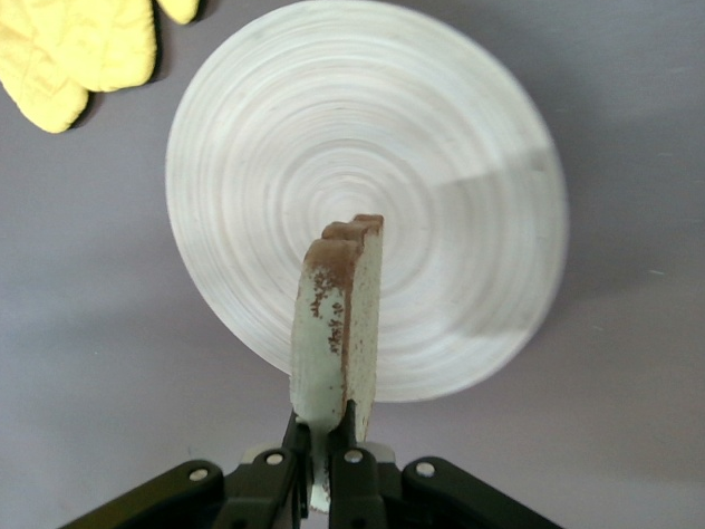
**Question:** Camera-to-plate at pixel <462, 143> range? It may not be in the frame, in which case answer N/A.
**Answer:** About 27.5 cm from the camera.

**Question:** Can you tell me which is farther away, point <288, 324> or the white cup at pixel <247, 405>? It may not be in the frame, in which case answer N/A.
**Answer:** N/A

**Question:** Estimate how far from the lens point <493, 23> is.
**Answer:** Approximately 26.6 cm.

